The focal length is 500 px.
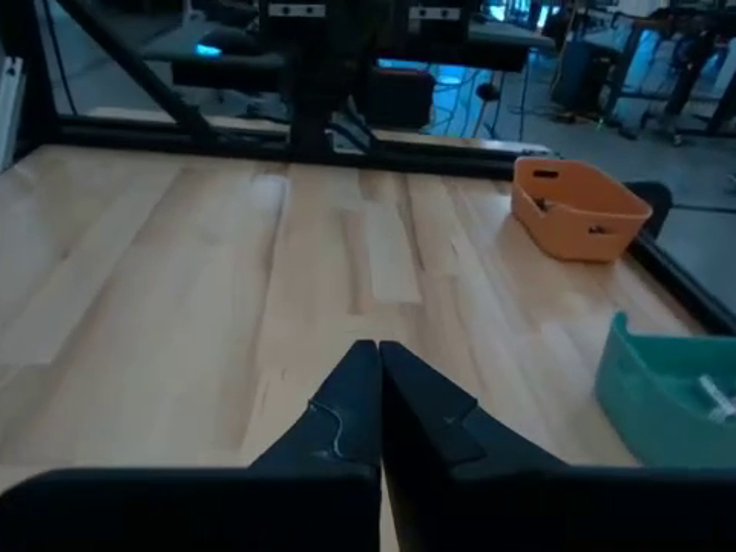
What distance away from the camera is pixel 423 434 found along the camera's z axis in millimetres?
68

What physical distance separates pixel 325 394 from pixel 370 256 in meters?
0.417

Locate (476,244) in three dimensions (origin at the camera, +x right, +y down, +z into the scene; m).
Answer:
(0.113, -0.033, 0.543)

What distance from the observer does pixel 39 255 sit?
42.0cm

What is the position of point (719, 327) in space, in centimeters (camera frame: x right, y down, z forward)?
(29.7, 4.4, 44.7)

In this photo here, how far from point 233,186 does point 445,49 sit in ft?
0.931

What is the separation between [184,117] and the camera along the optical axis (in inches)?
25.34

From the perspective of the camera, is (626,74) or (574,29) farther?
(574,29)

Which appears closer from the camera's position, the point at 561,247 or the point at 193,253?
the point at 193,253

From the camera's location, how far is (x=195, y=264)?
0.441 metres

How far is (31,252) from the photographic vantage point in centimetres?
42.2

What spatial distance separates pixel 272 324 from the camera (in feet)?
1.264

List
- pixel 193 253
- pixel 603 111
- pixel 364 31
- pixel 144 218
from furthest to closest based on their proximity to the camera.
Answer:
pixel 603 111, pixel 144 218, pixel 193 253, pixel 364 31

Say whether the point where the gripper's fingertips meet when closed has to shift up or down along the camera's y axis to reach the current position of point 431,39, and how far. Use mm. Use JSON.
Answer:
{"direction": "up", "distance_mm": 236}

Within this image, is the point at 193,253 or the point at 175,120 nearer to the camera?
the point at 193,253

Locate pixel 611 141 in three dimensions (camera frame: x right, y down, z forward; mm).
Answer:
(1916, -1065, 4127)

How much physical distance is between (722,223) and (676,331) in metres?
3.064

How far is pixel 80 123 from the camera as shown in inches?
26.00

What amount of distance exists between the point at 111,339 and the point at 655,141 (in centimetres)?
480.8

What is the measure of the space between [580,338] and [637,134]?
4598mm

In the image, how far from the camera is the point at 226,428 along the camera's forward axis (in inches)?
11.68

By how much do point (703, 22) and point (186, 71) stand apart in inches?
178.99

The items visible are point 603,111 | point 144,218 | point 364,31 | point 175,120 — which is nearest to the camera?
point 364,31

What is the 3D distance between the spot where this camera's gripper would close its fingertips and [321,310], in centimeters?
30.3

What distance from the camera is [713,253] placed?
2.605 metres

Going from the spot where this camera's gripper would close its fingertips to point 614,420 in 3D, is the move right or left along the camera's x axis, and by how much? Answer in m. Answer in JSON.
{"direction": "right", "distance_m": 0.160}

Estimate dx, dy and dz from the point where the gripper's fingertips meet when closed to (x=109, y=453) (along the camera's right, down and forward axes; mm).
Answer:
(-148, 82, 160)
